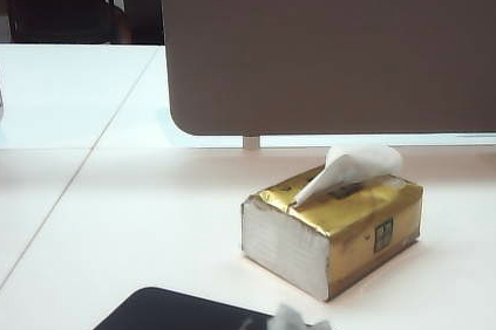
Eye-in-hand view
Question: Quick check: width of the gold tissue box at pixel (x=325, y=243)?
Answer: approx. 9.3cm

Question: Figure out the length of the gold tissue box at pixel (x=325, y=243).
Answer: approx. 15.4cm

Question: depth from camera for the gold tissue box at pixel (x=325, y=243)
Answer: approx. 39.4cm

